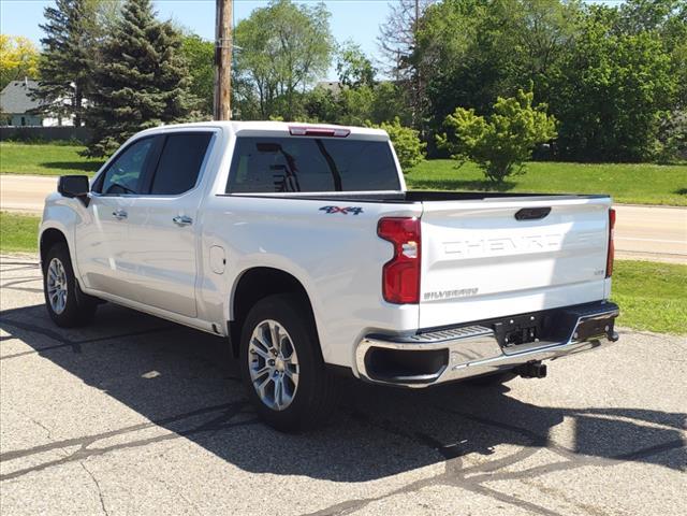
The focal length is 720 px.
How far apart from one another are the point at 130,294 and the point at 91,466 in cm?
224

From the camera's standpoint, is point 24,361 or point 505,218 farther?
point 24,361

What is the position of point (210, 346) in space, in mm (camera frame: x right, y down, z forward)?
(-1218, 814, 6590)

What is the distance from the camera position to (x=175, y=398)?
17.0 ft

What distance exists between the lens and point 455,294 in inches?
153

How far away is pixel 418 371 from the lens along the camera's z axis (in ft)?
12.3

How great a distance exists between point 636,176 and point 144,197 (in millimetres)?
31943

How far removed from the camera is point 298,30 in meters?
67.6

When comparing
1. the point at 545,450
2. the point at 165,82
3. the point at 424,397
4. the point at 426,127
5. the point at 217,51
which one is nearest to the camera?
the point at 545,450

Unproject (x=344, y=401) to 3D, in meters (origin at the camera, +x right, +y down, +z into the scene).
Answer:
(0.00, 1.03, 5.16)

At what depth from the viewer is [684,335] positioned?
23.0 ft

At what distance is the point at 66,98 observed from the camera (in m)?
75.8

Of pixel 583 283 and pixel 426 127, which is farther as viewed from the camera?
pixel 426 127

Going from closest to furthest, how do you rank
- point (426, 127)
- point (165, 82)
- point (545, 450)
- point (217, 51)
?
point (545, 450)
point (217, 51)
point (165, 82)
point (426, 127)

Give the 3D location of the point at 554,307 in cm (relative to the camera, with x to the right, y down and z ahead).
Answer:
(130, 31, 441)

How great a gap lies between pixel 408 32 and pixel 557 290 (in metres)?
58.8

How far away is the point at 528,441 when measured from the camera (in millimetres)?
4434

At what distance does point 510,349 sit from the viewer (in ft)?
13.5

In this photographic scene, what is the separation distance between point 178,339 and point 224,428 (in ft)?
7.81

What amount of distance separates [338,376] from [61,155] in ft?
161

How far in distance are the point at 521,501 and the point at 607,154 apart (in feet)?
139

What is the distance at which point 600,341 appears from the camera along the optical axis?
179 inches

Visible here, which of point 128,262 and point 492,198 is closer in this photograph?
point 492,198
